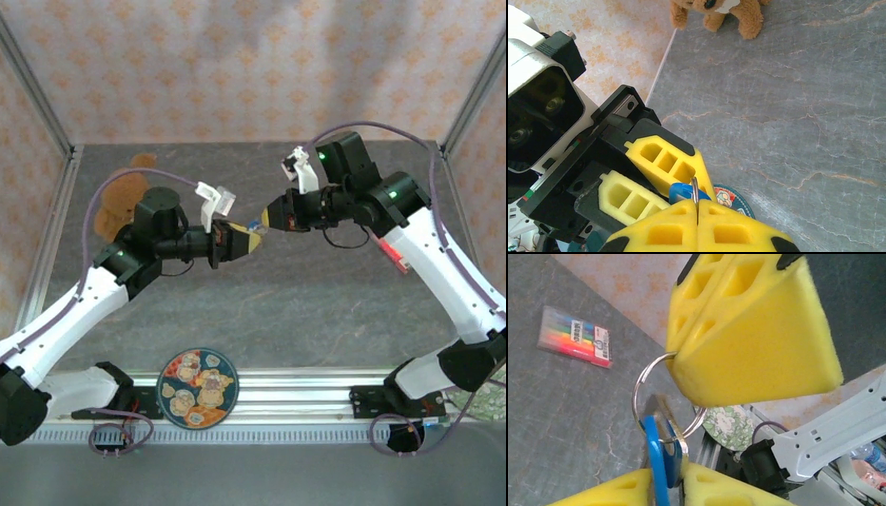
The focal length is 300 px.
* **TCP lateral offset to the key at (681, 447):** 3 mm to the right.
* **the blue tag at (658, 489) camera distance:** 70 mm.
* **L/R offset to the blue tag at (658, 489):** 3 mm to the left.
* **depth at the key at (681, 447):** 78 mm.
